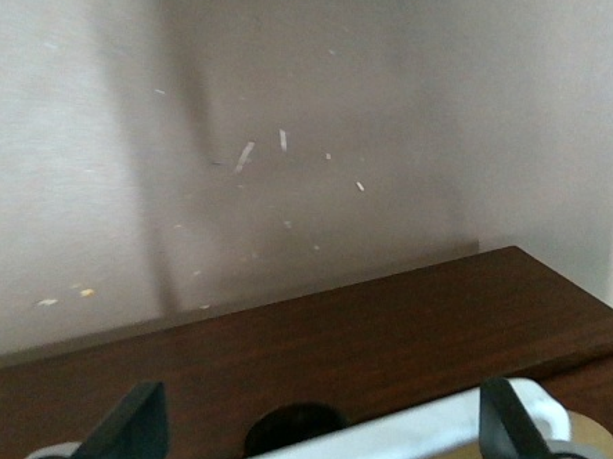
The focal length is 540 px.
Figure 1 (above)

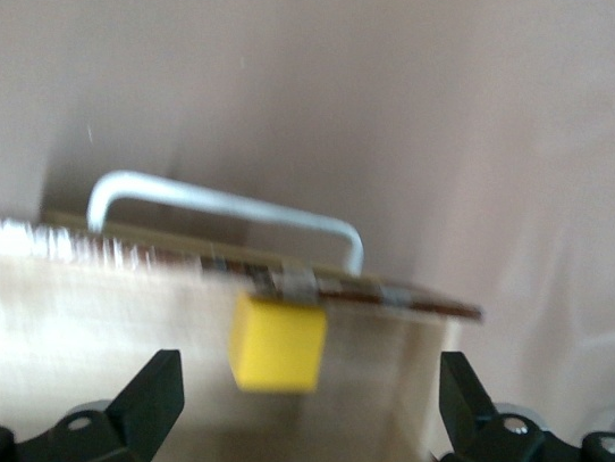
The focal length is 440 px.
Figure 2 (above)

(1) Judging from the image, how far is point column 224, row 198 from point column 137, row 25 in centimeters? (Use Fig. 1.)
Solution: 8.8
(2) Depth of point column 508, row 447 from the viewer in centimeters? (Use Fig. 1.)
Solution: 12.1
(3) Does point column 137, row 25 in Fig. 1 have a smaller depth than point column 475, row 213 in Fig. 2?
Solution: Yes
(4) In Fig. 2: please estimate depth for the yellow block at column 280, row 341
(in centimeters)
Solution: 27.4
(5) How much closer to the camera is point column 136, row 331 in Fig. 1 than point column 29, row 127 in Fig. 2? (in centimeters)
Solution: 7.4
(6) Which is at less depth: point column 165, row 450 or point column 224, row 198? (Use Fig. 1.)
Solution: point column 165, row 450
